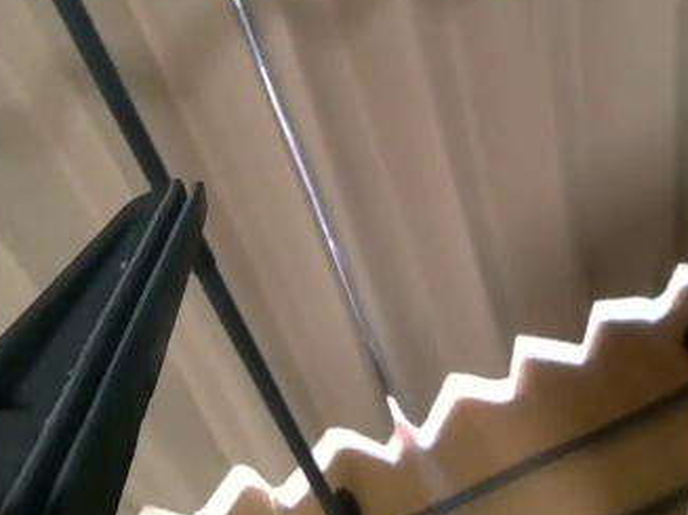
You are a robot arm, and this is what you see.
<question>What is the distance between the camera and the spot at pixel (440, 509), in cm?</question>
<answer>about 121.4 centimeters</answer>
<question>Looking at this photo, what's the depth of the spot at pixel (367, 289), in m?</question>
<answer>about 1.082 meters</answer>
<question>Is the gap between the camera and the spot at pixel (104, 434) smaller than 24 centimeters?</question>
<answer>yep</answer>
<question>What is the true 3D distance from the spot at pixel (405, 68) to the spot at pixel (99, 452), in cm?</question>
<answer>about 86.7 centimeters</answer>
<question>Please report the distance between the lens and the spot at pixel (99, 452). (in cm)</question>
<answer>about 10.6 centimeters</answer>
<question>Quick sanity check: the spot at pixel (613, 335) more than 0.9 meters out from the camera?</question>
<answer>yep</answer>
